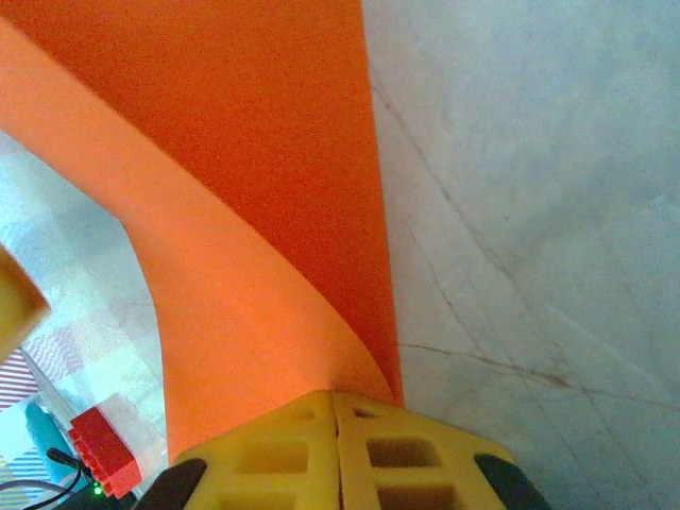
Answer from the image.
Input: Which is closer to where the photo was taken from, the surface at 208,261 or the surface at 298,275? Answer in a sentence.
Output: The surface at 208,261 and the surface at 298,275 differ in depth, and the closer of them is the surface at 298,275.
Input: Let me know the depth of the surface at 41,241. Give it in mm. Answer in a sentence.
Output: The estimated depth of the surface at 41,241 from the camera is 201 millimeters.
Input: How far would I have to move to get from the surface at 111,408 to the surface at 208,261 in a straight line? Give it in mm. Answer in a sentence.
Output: Measured point to point, the surface at 111,408 and the surface at 208,261 are 239 millimeters apart.
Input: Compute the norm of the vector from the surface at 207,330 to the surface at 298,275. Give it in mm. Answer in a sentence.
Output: The straight-line distance between the surface at 207,330 and the surface at 298,275 is 55 millimeters.
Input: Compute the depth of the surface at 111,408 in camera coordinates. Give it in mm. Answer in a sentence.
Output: In camera coordinates, the surface at 111,408 has a depth of 273 millimeters.
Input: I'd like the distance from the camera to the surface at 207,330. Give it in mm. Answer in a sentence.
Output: The depth of the surface at 207,330 is 114 millimeters.
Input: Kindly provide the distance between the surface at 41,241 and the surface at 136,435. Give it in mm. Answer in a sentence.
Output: The surface at 41,241 and the surface at 136,435 sit about 126 millimeters from each other.
